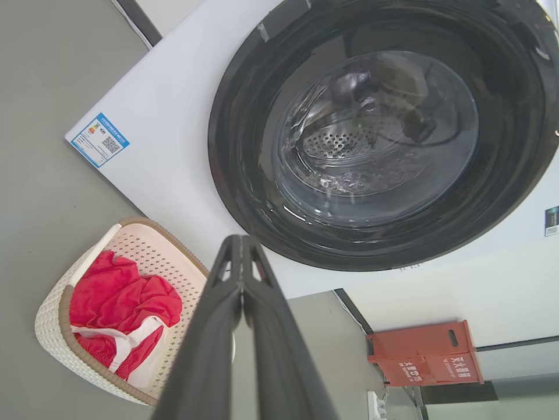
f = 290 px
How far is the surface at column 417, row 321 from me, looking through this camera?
~165.7 centimeters

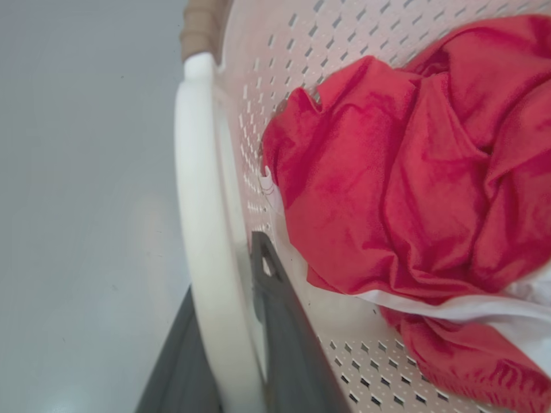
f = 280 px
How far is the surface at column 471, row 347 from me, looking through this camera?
~14.2 centimeters

